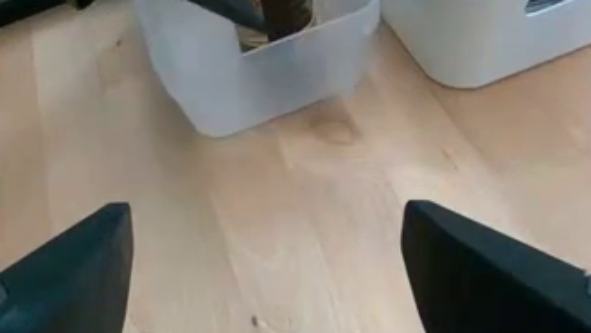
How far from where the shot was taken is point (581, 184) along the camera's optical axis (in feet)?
1.019

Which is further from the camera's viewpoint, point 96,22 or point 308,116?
point 96,22

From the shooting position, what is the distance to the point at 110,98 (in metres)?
0.379

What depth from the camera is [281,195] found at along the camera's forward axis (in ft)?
1.063

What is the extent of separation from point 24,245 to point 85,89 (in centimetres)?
11.9

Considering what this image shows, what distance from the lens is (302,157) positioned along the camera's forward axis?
33.6 cm

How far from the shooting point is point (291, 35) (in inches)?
12.50

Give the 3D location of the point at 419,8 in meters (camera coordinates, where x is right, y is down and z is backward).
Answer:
(0.063, -0.083, -0.313)

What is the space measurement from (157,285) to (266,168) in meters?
0.089

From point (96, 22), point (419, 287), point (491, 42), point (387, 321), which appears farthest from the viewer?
point (96, 22)

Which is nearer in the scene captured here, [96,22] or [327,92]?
[327,92]

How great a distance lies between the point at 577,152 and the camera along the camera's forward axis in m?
0.321

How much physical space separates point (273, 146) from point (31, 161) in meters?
0.158

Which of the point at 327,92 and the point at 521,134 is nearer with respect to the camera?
the point at 521,134

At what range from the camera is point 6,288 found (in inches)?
2.67

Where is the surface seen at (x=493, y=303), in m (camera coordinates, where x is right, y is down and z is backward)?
(0.026, 0.018, -0.084)

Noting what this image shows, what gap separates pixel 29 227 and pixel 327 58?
200 millimetres

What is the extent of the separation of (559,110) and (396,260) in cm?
12.5

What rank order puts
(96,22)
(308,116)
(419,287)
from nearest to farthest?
(419,287)
(308,116)
(96,22)

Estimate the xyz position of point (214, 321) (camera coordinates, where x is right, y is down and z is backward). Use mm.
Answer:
(-41, 76, -289)

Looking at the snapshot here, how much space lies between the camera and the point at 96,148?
35.6 centimetres

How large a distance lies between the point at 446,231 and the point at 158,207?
252mm

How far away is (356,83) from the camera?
361mm
